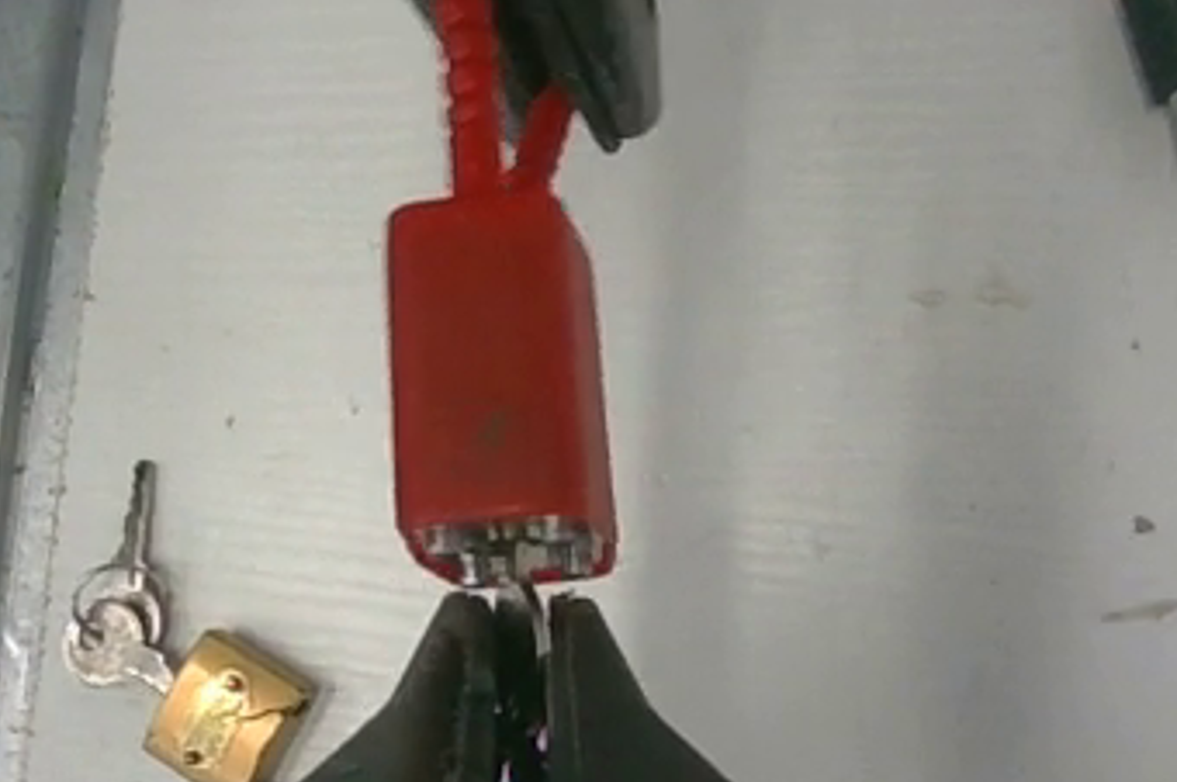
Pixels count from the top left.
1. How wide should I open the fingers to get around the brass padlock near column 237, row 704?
2.8 cm.
